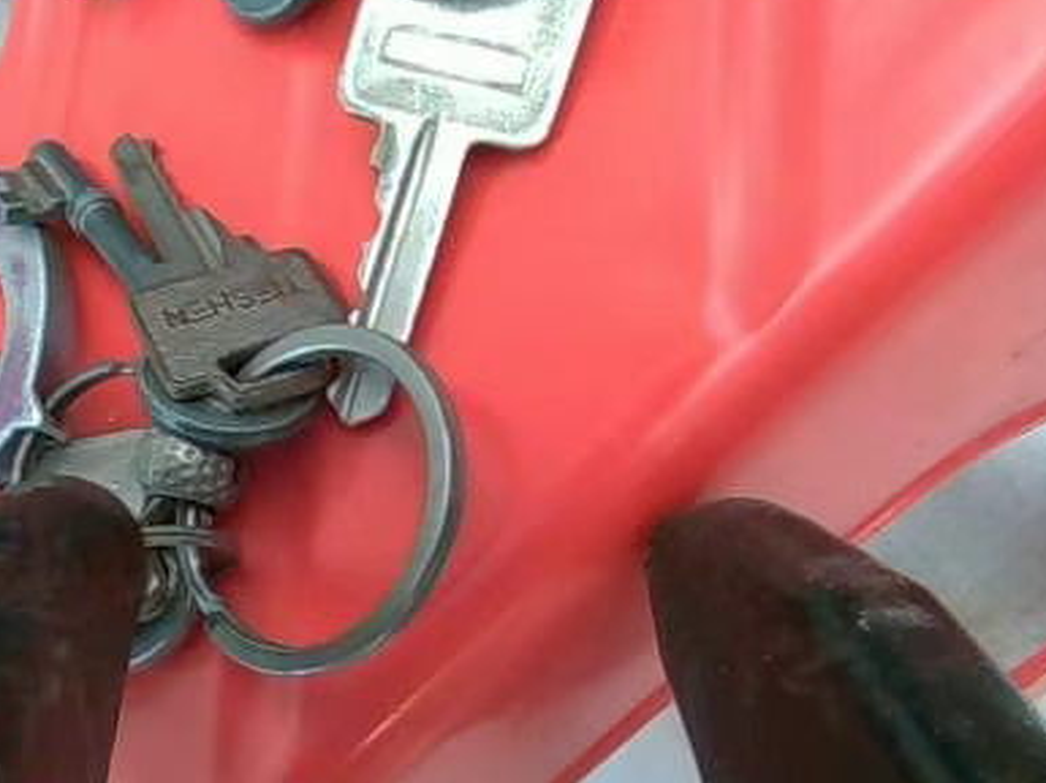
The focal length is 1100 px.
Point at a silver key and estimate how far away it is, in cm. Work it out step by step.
Position in the image: (457, 66)
Opposite edges: (339, 88), (529, 148)
Size in the image = √((529 - 339)² + (148 - 88)²) = 199 px
Real size ≈ 2.1 cm
Distance = focal length × real size / size in the image = 1100 × 2.1 / 199 = 11.6 cm
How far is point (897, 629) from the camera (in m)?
0.069
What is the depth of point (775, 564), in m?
0.082
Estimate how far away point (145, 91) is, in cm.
14.0
